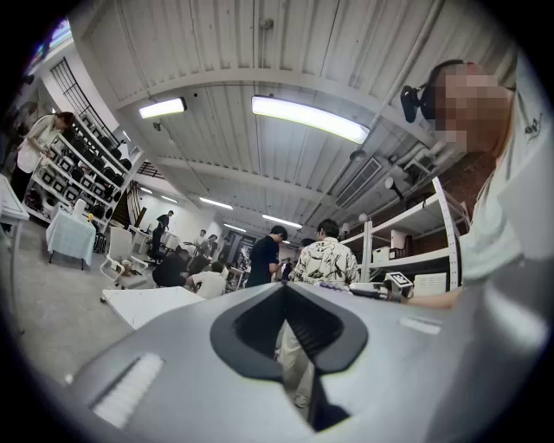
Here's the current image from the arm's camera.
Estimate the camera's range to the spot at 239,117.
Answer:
Close to 1596 mm.
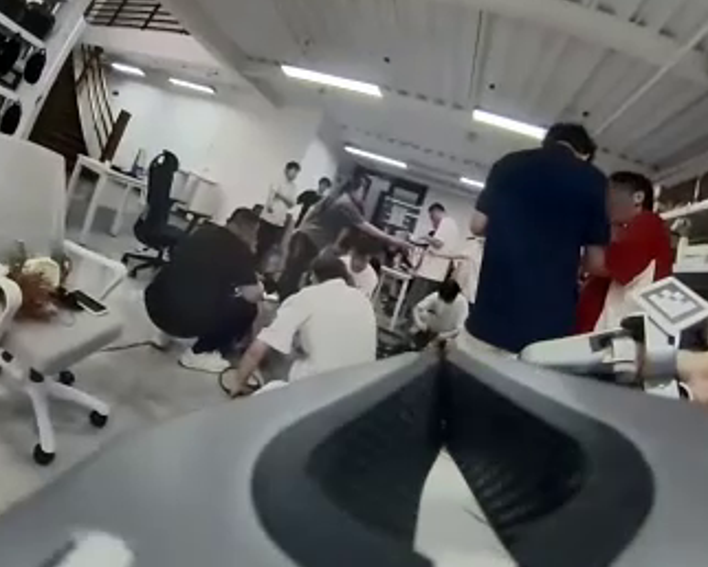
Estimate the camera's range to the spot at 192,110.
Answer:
Close to 4797 mm.
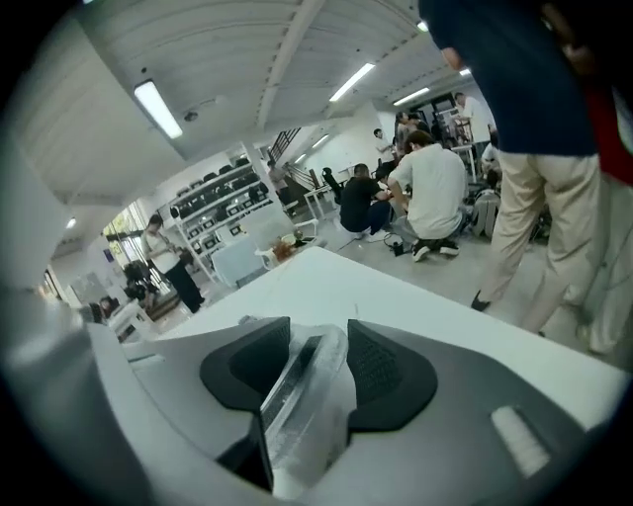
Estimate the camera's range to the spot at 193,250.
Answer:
Close to 2544 mm.
